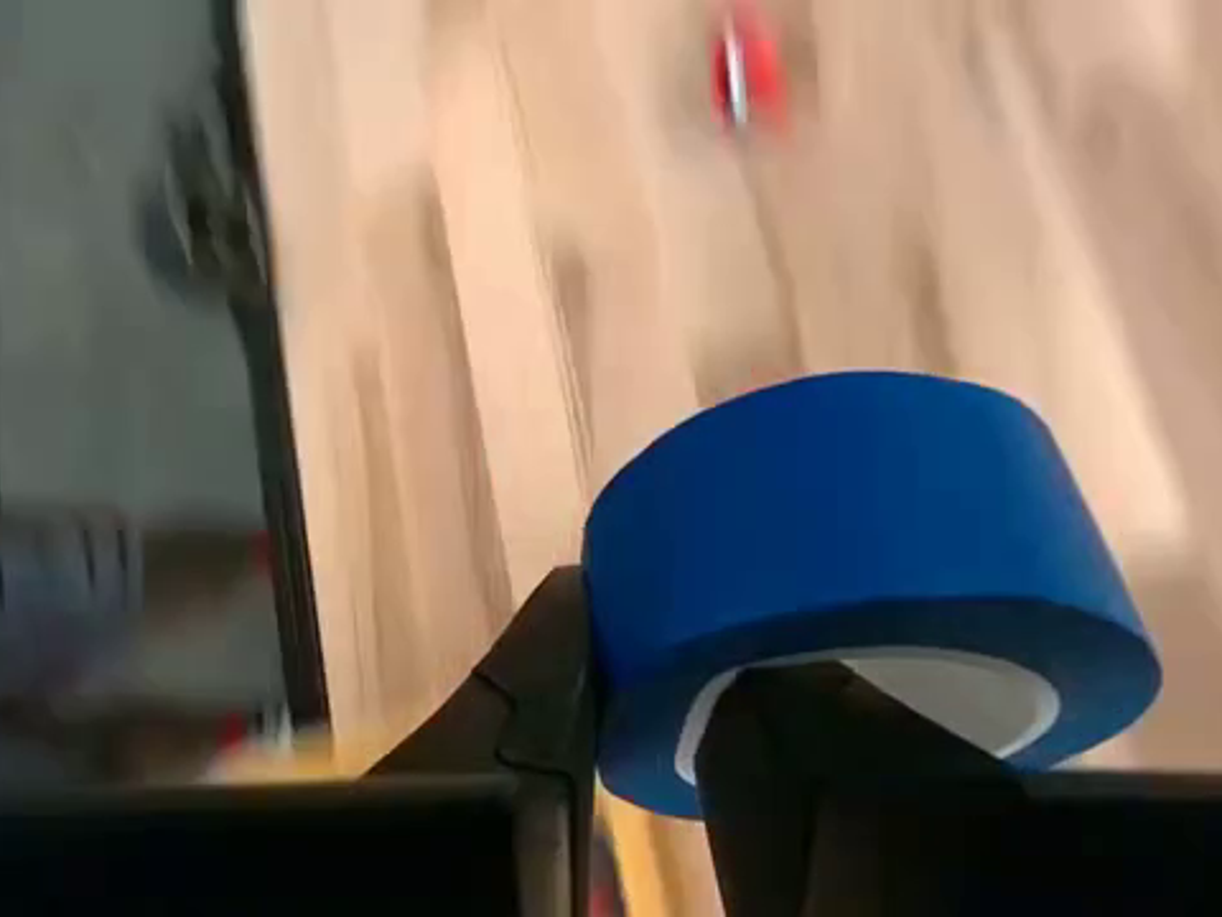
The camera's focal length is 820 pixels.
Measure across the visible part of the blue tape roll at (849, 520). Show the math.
Real size: about 5.3 cm
Edges: (594, 620), (1103, 546)
Apparent size = sqrt((1103 - 594)^2 + (620 - 546)^2) = 514 px
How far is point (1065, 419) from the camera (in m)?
0.252
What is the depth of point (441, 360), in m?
0.354
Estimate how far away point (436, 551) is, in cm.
34.0
